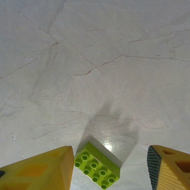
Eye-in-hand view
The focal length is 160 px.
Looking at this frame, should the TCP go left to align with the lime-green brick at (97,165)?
Yes.
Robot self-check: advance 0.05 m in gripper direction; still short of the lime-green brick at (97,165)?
Yes.
